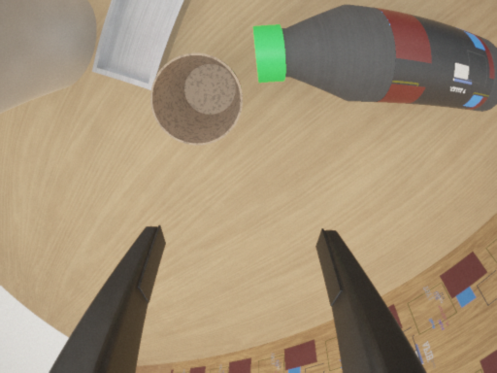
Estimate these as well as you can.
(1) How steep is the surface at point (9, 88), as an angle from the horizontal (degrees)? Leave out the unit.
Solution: 90
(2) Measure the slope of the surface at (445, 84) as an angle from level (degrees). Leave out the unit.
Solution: 22
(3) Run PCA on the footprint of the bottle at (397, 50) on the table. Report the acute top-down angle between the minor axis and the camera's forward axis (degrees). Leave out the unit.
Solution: 6
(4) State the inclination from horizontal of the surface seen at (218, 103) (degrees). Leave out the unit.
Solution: 0
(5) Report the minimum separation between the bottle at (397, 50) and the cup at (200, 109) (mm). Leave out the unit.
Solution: 9
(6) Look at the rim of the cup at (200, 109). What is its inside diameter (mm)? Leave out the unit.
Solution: 44
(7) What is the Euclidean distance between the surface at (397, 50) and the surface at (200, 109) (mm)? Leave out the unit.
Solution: 118
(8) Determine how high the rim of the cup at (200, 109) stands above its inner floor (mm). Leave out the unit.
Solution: 38
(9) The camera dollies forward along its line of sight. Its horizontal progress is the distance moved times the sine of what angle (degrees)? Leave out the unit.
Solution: 31
